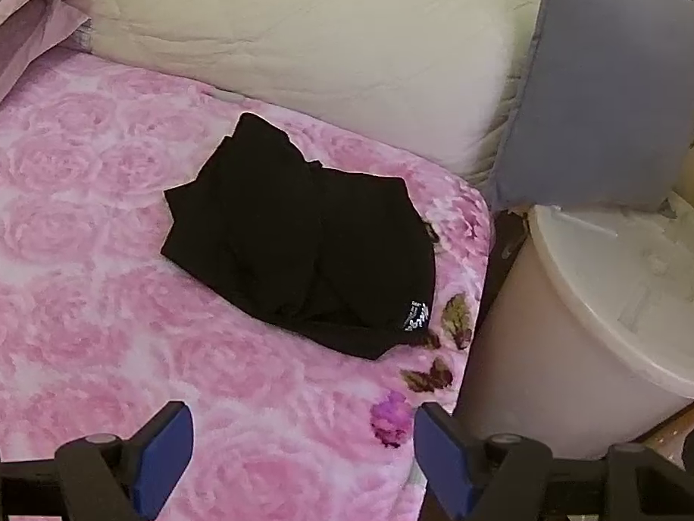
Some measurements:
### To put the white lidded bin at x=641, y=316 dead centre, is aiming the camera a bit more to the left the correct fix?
No

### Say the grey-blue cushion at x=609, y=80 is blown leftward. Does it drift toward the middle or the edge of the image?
The middle

